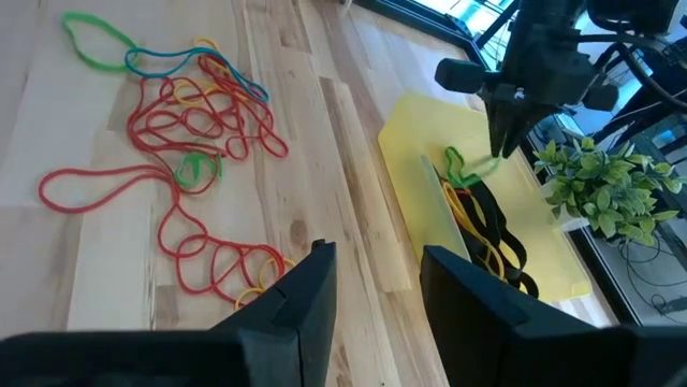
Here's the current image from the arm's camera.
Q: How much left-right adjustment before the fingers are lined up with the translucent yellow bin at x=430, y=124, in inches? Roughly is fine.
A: Right: 4 inches
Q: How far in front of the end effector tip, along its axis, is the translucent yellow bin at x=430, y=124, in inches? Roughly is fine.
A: 14 inches
